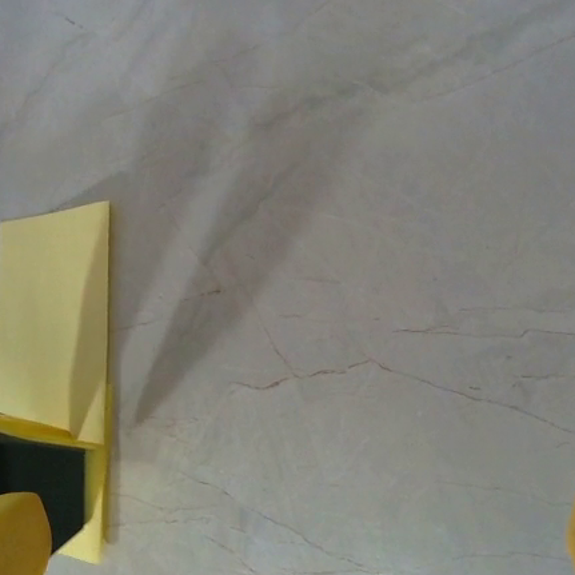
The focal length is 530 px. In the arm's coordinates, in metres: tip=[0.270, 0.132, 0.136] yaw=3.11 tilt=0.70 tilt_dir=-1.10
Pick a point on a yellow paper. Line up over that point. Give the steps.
Yellow paper: pixel (51, 316)
Where the gripper would land: (424, 450)
Error right in the picture ≈ -0.205 m
Error up in the picture ≈ 0.069 m
Picture right, in the arm's axes = (cos(yaw), sin(yaw)) = (cos(3.11), sin(3.11)) = (-1.000, 0.032)
Picture up, in the arm's axes = (-sin(yaw), cos(yaw)) = (-0.032, -1.000)
Move = error right × picture right + error up × picture up = -0.205 × (-1.000, 0.032) + 0.069 × (-0.032, -1.000) = (0.203, -0.076) m
Goal = tip + move = (0.270, 0.132) + (0.203, -0.076) = (0.473, 0.056) m
Distance to move = √(0.203² + (-0.076)²) = 0.217 m
Lined up to begin with (within 0.02 m)? 0.217 ≥ 0.02, so no
